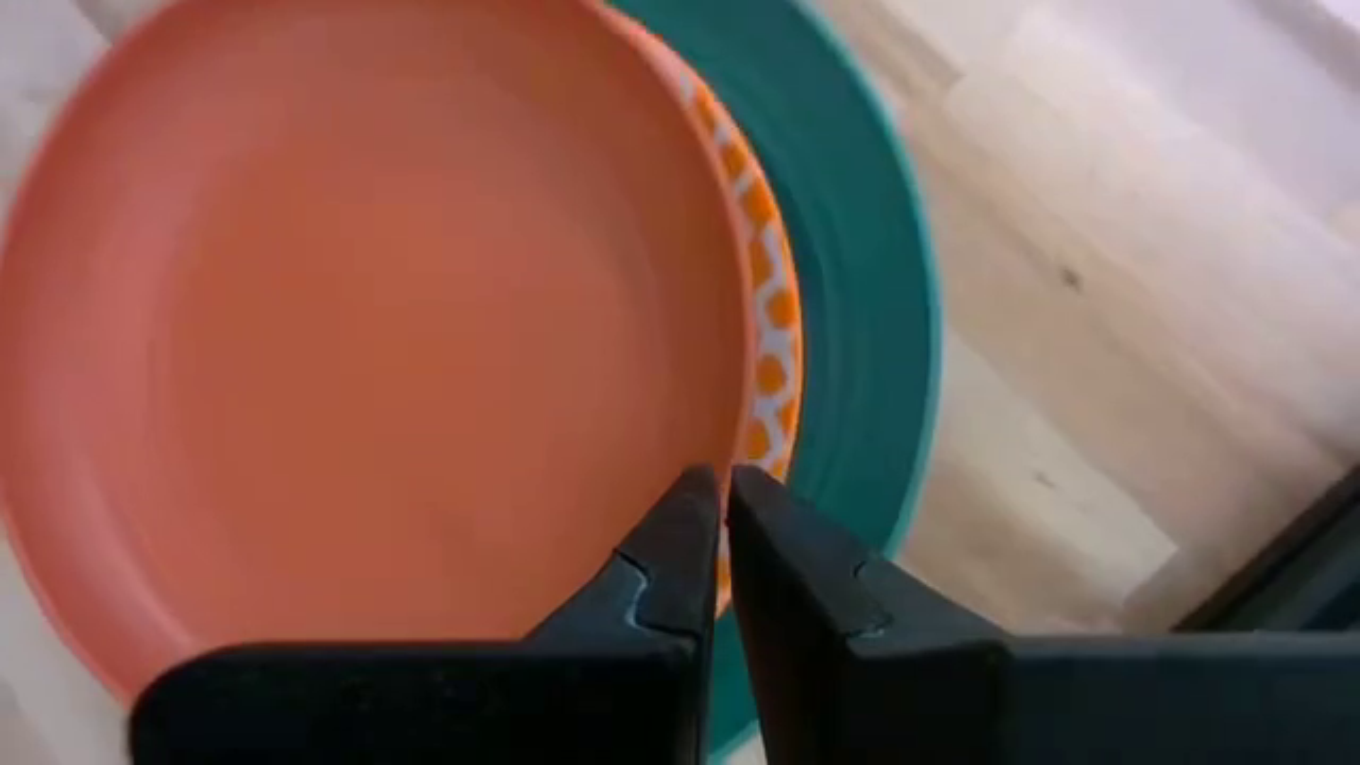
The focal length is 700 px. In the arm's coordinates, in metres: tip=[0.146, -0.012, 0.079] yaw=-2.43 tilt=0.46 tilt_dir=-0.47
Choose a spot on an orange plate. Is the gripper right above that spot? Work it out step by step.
Orange plate: at (375, 328)
Going straight down, the gripper lands at: (775, 460)
Offset right in the image ≈ -0.100 m
Offset up in the image ≈ 0.036 m
Image right, in the arm's axes = (cos(yaw), sin(yaw)) = (cos(-2.43), sin(-2.43)) = (-0.757, -0.653)
Image up, in the arm's axes = (-sin(yaw), cos(yaw)) = (0.653, -0.757)
Move = offset right * image right + offset up * image up = -0.100 * (-0.757, -0.653) + 0.036 * (0.653, -0.757) = (0.099, 0.038) m
Goal = tip + move = (0.146, -0.012) + (0.099, 0.038) = (0.245, 0.026) m
Length of the move = sqrt(0.099^2 + 0.038^2) = 0.106 m
Lined up (within 0.02 m)? 0.106 >= 0.02, so no
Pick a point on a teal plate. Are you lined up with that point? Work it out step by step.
Teal plate: at (772, 62)
Going straight down, the gripper lands at: (775, 460)
Offset right in the image ≈ 0.002 m
Offset up in the image ≈ 0.102 m
Image right, in the arm's axes = (cos(yaw), sin(yaw)) = (cos(-2.43), sin(-2.43)) = (-0.757, -0.653)
Image up, in the arm's axes = (-sin(yaw), cos(yaw)) = (0.653, -0.757)
Move = offset right * image right + offset up * image up = 0.002 * (-0.757, -0.653) + 0.102 * (0.653, -0.757) = (0.065, -0.079) m
Goal = tip + move = (0.146, -0.012) + (0.065, -0.079) = (0.211, -0.091) m
Length of the move = sqrt(0.065^2 + (-0.079)^2) = 0.102 m
Lined up (within 0.02 m)? 0.102 >= 0.02, so no
